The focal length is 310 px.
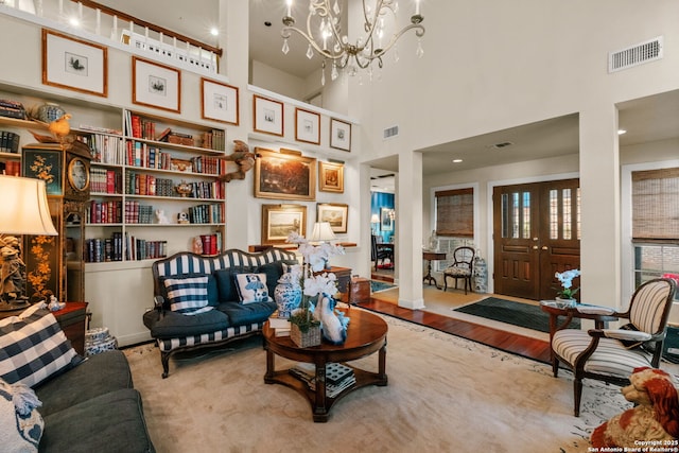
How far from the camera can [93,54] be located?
3.24 m

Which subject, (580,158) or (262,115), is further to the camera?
(262,115)

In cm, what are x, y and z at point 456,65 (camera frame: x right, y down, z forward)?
(164, -225, 430)

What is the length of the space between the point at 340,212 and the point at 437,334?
2.78 meters

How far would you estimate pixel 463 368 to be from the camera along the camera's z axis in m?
2.82

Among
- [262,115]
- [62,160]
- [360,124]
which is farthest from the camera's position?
[360,124]

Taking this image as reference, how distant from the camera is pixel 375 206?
12328mm

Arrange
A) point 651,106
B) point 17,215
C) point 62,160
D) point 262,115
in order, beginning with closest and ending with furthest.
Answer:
point 17,215 < point 62,160 < point 651,106 < point 262,115

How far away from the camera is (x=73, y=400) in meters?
1.52

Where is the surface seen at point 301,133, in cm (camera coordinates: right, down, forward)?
(-62, -153, 505)

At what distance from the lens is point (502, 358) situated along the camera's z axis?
306 centimetres

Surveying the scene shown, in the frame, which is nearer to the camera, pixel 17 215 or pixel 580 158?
pixel 17 215

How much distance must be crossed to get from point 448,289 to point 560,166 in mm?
3025

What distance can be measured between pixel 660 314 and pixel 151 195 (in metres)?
4.80

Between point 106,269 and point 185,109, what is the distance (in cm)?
208

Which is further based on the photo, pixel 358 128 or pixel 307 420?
pixel 358 128

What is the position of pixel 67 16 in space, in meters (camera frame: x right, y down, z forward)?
(-4.51, -3.48, 5.10)

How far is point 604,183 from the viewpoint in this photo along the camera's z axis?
3043mm

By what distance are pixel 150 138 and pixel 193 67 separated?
106 cm

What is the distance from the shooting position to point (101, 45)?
3.27 m

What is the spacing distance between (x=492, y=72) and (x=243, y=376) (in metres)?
4.48

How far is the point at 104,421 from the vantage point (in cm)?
130

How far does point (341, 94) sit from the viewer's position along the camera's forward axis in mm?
6613
